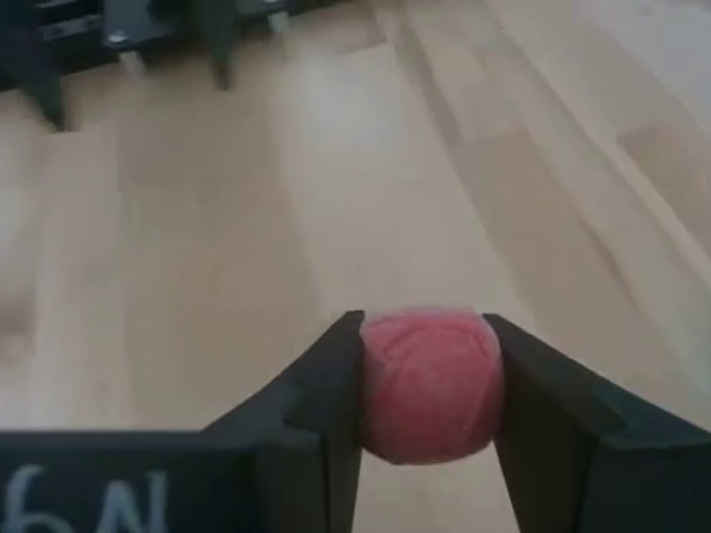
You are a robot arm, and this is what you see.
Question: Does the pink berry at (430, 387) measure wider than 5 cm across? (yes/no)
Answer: no

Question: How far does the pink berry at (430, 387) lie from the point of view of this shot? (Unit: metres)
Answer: 0.082 m

